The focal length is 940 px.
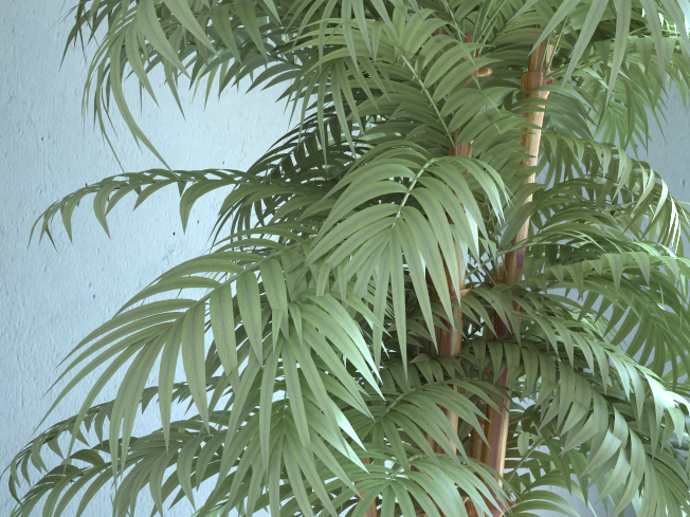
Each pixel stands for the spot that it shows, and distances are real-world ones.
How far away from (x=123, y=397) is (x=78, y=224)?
1279 millimetres

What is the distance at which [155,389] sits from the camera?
104 cm

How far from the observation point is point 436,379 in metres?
0.98

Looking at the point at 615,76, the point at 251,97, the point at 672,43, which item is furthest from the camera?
the point at 251,97

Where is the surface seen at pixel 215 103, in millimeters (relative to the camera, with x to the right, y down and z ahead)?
(-286, -344, 2075)

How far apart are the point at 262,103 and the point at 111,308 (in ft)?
1.88

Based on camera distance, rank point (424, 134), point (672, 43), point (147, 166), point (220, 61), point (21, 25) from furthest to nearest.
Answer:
point (147, 166)
point (21, 25)
point (220, 61)
point (424, 134)
point (672, 43)

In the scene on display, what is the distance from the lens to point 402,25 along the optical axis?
829 millimetres

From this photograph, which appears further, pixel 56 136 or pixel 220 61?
pixel 56 136

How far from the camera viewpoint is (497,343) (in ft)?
3.35

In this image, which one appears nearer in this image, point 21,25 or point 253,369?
point 253,369

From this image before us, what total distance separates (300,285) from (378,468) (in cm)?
17

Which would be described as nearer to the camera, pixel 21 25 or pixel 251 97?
pixel 21 25

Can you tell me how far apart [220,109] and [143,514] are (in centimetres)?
89

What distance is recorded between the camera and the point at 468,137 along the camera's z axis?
1008 mm

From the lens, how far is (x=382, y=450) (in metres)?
0.85

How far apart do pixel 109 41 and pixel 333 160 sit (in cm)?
47

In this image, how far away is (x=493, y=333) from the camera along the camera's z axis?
1093 mm

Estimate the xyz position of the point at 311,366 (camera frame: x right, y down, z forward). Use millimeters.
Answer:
(-25, 81, 709)

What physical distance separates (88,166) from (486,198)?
1112mm

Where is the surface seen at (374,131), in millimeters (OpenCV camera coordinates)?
(31, -135, 995)

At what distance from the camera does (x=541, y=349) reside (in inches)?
40.2

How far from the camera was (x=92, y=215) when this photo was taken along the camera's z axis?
1931 millimetres
